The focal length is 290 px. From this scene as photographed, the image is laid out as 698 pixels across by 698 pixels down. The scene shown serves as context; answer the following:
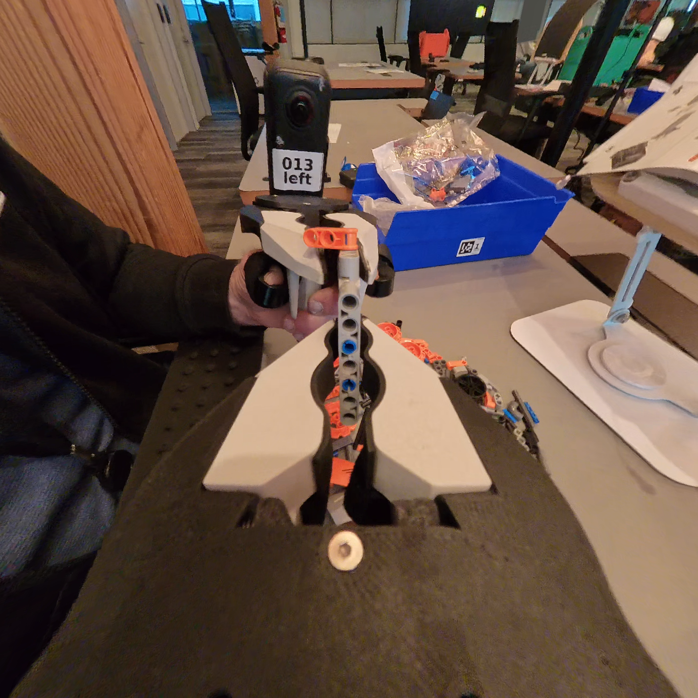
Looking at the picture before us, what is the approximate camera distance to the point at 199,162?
3.23m

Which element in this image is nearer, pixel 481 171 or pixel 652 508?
pixel 652 508

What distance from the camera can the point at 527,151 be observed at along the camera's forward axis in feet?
7.22

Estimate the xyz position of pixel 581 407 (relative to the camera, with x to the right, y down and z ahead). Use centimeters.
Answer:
(24.4, 6.2, 30.7)

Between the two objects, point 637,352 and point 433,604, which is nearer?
point 433,604

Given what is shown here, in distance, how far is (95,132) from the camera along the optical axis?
45.0 centimetres

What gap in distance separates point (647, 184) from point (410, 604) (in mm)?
369

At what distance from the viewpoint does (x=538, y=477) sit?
0.07m

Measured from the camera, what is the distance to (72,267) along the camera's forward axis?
0.29 metres

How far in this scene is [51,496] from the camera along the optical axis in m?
0.20

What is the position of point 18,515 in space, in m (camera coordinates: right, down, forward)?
(-0.206, 0.104, 0.183)

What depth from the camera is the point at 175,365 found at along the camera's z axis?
32.0cm

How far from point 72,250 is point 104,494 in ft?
0.77

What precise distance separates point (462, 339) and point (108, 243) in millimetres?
426

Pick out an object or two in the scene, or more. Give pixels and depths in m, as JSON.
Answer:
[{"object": "grey beam", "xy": [347, 302], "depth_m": 0.117}, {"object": "blue bin", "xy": [472, 226], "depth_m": 0.438}, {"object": "grey table", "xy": [491, 302], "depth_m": 0.427}, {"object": "orange connector", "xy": [330, 238], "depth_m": 0.124}]

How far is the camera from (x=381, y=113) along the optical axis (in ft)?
3.97

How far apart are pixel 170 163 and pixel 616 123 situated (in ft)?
7.99

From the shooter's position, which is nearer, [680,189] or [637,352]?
[680,189]
